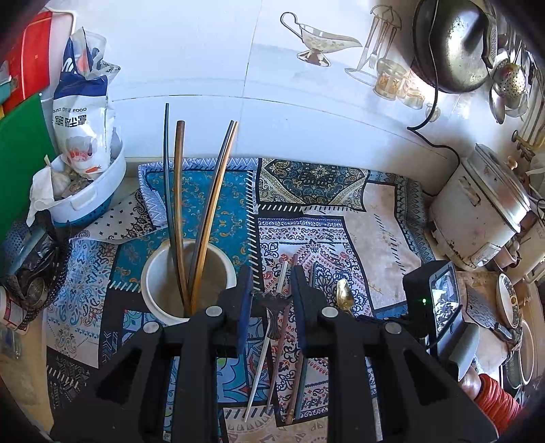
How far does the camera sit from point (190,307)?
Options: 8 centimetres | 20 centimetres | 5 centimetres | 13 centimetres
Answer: 20 centimetres
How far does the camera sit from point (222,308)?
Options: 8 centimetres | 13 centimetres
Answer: 8 centimetres
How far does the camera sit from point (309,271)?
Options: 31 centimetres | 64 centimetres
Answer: 31 centimetres
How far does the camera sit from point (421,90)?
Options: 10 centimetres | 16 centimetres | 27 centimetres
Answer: 27 centimetres
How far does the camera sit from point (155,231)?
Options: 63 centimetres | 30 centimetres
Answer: 30 centimetres
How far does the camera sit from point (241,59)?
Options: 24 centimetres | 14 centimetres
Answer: 24 centimetres
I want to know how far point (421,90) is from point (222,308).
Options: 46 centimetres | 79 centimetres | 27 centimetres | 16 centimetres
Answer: 46 centimetres
